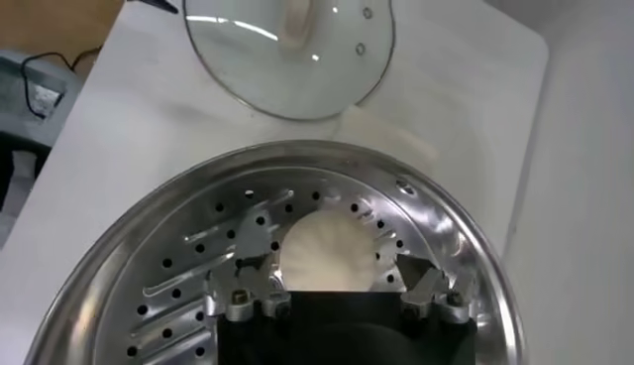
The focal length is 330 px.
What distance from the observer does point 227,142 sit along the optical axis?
16.04 inches

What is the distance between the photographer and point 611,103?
16.54 inches

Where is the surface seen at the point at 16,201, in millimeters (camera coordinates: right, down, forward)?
(-705, 36, 755)

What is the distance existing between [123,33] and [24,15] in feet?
3.377

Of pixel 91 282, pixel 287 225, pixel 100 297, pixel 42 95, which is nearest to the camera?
pixel 91 282

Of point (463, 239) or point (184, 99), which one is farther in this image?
point (184, 99)

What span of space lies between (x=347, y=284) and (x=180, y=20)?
0.376 metres

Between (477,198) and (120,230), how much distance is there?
0.464 metres

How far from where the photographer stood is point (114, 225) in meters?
0.172

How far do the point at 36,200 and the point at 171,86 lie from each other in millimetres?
192

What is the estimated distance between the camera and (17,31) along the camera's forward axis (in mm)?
1035

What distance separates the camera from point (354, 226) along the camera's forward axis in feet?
0.902

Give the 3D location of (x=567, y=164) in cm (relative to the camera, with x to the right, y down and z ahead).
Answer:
(33.9, -3.0, 44.8)

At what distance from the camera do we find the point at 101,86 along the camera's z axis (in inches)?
14.96

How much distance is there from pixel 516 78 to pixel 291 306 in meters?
0.549

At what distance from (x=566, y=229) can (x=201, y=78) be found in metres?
0.499

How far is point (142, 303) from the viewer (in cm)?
23.0

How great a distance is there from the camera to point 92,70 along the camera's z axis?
0.380m

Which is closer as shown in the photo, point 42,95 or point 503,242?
point 503,242

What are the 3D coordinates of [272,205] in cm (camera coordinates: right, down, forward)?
(-3.8, 1.5, 26.3)

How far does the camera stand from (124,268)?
0.218 metres

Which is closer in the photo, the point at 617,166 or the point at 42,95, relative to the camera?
the point at 617,166

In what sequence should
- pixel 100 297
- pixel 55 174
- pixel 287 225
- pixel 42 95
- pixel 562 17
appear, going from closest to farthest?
1. pixel 100 297
2. pixel 287 225
3. pixel 55 174
4. pixel 562 17
5. pixel 42 95
